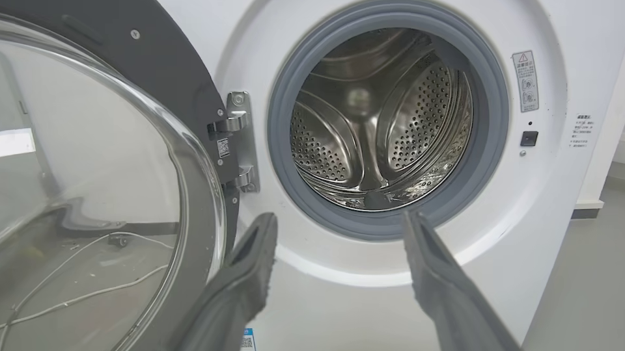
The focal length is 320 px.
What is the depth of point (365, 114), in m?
0.815
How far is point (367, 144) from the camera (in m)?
0.848
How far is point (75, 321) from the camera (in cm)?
27.5
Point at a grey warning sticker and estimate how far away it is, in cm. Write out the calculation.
Position in the image: (523, 59)
Edge pixels: (522, 52), (531, 110)
Apparent size = √((531 - 522)² + (110 - 52)²) = 59 px
Real size ≈ 8.0 cm
Distance from the camera = focal length · real size / apparent size = 320 · 8.0 / 59 = 43.4 cm
